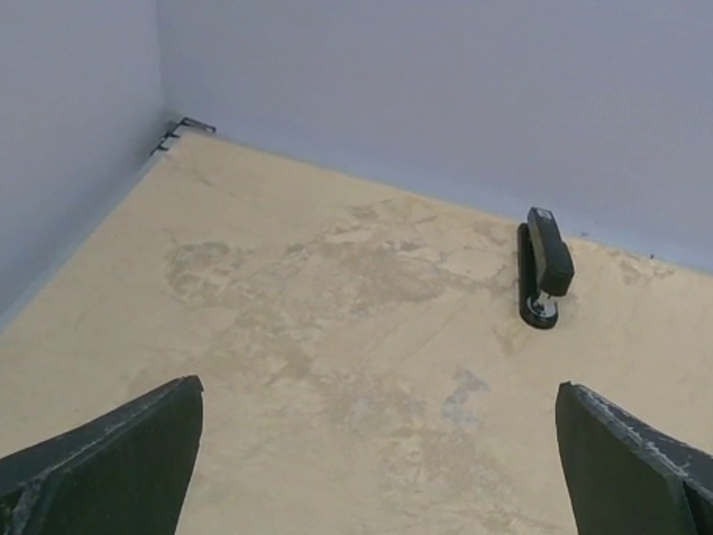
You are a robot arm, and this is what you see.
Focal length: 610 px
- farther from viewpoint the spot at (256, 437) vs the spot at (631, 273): the spot at (631, 273)
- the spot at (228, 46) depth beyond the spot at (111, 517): 57.2 cm
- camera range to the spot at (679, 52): 55.9 cm
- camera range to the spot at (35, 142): 52.4 cm
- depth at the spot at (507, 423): 46.7 cm
